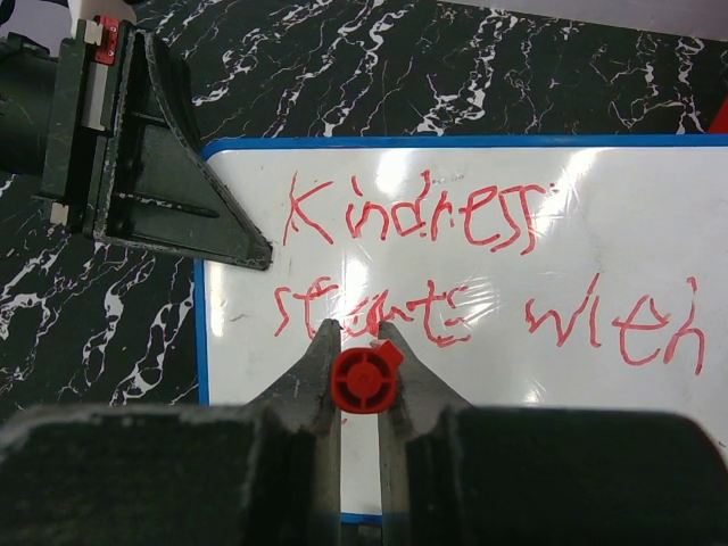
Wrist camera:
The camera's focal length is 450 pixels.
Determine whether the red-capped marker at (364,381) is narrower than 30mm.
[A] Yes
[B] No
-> [A]
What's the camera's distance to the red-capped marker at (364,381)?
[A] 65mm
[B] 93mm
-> [B]
